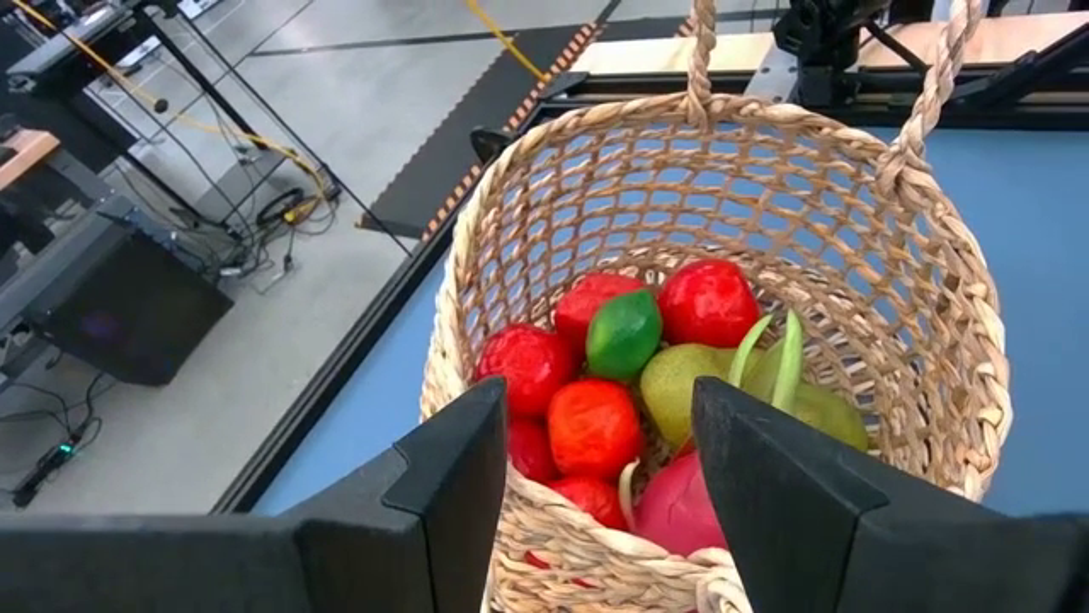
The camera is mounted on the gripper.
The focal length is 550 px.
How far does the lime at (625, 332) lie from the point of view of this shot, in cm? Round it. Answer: 38cm.
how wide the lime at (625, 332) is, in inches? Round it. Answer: Something like 2in.
